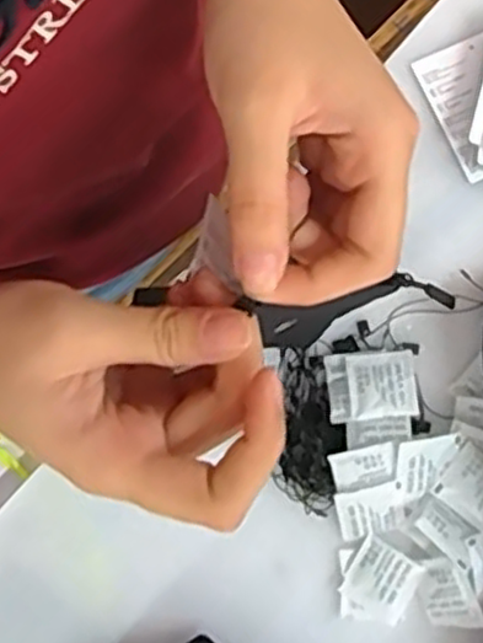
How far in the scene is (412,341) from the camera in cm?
54.3

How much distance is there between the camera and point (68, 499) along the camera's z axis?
549 mm

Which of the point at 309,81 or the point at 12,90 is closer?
the point at 309,81

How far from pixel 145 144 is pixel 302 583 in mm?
311

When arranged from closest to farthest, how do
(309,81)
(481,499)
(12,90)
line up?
(309,81)
(12,90)
(481,499)

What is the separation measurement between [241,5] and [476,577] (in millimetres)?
387

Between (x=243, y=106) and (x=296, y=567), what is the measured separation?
0.369 m

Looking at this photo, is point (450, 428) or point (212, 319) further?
point (450, 428)

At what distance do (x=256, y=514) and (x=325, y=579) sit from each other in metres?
0.057

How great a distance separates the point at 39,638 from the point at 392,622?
0.212 meters

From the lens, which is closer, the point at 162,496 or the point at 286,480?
the point at 162,496

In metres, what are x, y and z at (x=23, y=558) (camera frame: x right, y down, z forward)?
(-0.135, 0.144, 0.540)

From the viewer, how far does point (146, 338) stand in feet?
0.857

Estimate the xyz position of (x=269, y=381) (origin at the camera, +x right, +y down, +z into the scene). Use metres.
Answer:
(0.008, 0.017, 0.254)

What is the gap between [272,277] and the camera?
0.263 metres

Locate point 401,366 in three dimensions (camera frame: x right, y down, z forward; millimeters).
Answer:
(99, 27, 526)

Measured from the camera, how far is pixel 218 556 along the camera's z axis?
0.547m

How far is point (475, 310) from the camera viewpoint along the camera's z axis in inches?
21.20

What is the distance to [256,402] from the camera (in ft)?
0.837

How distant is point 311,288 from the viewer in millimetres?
266

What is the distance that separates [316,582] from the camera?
0.539m

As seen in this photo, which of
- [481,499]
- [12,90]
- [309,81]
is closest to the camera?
[309,81]

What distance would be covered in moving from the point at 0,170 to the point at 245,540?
0.324m
